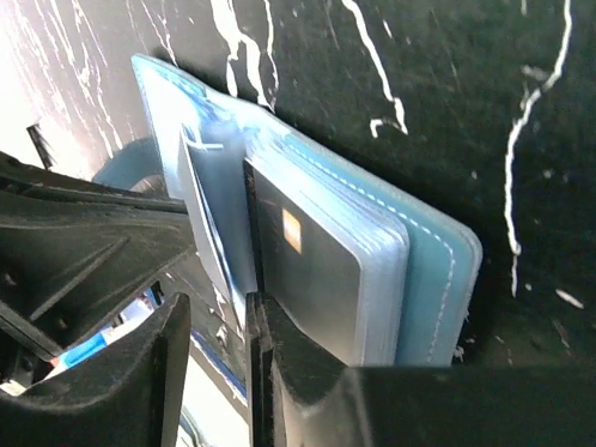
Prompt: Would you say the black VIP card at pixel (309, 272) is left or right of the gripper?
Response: Right for the black VIP card at pixel (309, 272).

